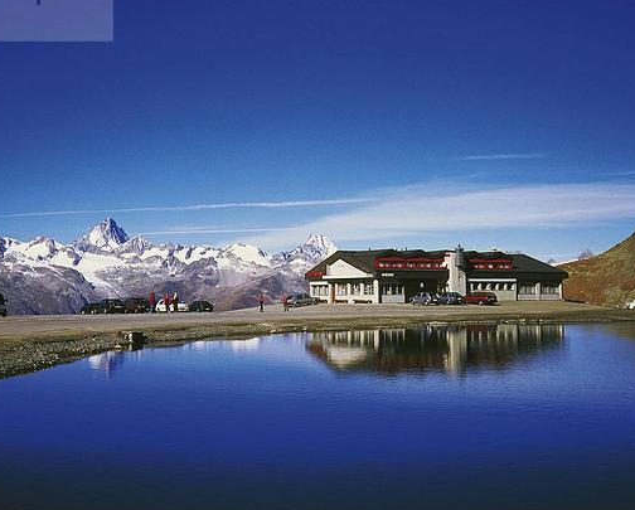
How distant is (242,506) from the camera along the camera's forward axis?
52.4 ft

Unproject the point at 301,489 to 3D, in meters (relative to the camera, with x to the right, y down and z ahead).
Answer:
(-0.38, 5.67, 17.19)

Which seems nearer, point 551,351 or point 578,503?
point 578,503

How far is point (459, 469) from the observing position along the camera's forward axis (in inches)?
743

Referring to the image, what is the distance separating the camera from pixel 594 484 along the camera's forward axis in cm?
1767

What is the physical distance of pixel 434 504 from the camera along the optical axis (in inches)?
633

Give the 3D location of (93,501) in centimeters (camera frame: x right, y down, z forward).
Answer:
(-515, 569, 1628)

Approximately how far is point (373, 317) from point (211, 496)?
195 feet

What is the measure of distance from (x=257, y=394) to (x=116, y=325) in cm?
3509

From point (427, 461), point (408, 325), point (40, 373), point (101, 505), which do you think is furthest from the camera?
point (408, 325)

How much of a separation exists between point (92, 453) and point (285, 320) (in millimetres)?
51922

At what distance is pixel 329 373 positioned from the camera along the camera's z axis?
121ft

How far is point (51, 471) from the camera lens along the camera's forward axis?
1865cm

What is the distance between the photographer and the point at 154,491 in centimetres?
1695

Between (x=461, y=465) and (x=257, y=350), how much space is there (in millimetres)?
30960

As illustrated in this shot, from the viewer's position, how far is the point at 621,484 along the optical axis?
57.8 ft

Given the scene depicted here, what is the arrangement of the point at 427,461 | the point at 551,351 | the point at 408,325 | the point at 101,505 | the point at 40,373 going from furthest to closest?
the point at 408,325 > the point at 551,351 > the point at 40,373 > the point at 427,461 > the point at 101,505

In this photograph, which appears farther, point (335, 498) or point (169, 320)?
point (169, 320)

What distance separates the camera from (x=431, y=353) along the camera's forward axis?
45.3 m

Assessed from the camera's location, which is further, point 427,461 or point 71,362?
point 71,362

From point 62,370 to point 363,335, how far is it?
28.1 metres

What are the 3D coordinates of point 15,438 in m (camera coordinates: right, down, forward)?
(-9.59, 5.85, 22.40)

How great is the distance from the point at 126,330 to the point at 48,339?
22.3 feet
